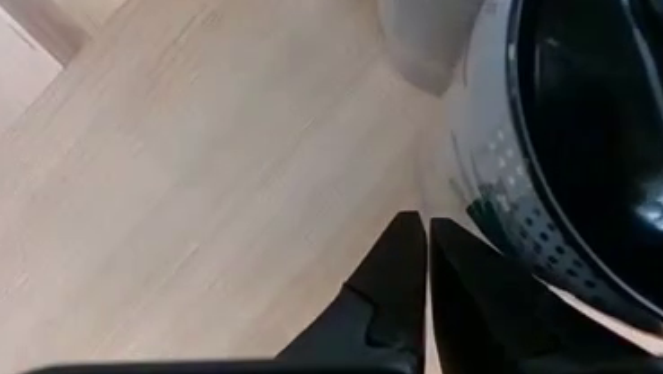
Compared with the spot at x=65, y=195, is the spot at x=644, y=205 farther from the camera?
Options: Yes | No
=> No
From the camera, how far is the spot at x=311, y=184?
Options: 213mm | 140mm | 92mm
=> 213mm
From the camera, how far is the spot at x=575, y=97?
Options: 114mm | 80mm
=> 80mm
